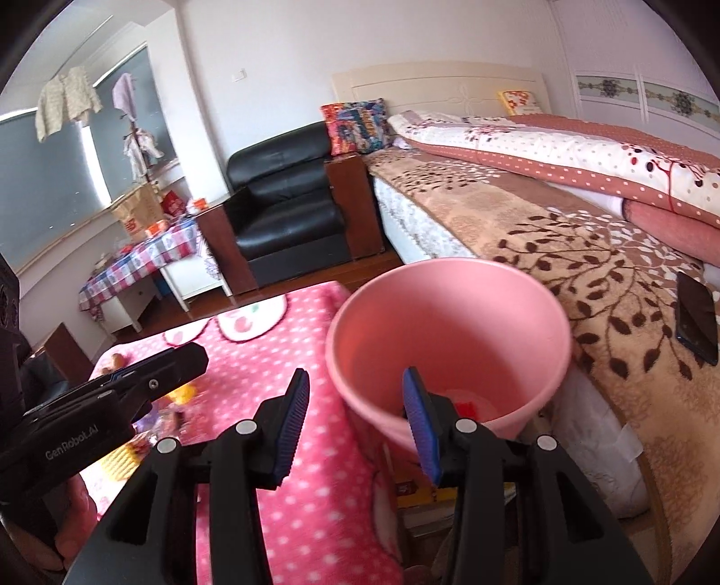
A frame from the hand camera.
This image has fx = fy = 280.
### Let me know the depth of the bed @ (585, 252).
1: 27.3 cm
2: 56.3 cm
1

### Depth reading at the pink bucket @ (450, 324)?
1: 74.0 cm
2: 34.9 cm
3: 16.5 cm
2

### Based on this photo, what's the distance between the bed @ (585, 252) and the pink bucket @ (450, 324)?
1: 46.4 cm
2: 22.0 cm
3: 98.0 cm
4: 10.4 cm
2

